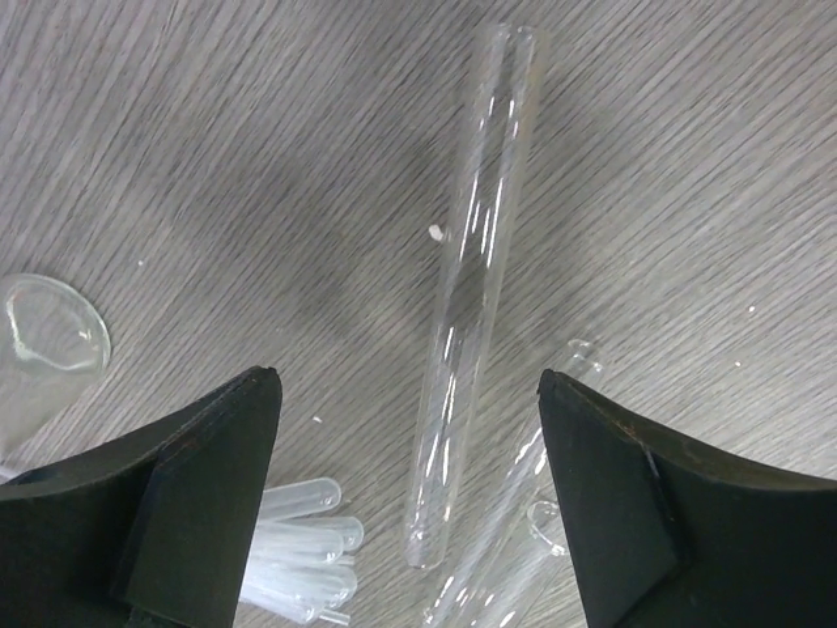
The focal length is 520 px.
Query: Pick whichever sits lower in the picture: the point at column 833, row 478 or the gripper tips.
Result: the point at column 833, row 478
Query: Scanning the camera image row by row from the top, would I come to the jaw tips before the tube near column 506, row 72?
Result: no
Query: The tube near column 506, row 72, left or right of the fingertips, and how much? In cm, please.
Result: 2.6 centimetres to the right
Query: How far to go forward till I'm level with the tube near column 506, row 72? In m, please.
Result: 0.051 metres
